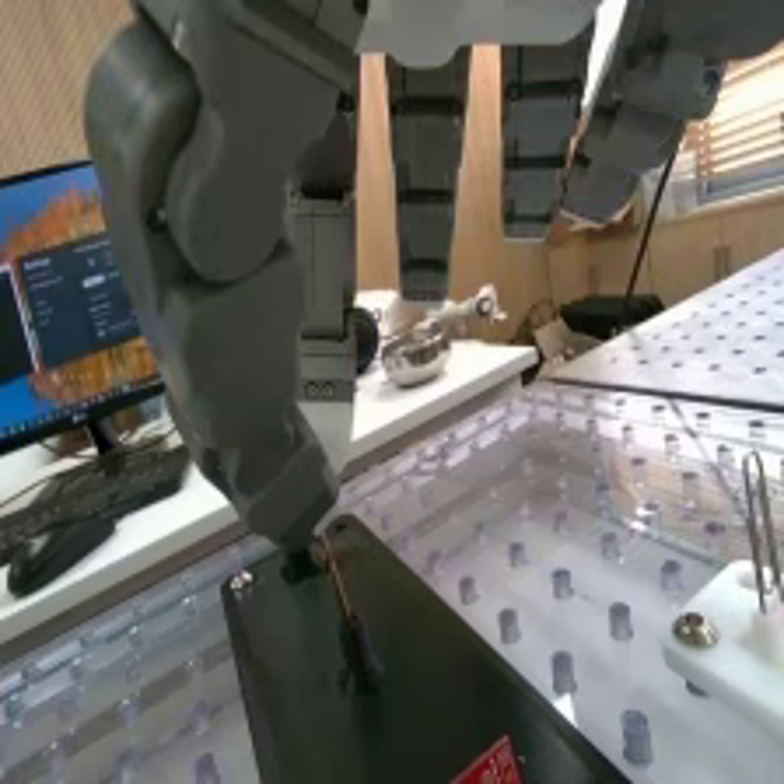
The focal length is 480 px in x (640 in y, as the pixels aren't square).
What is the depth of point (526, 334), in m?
3.236
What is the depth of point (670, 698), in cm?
12.3
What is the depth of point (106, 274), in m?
0.819
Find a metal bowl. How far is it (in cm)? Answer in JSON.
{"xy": [414, 358], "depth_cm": 74.1}
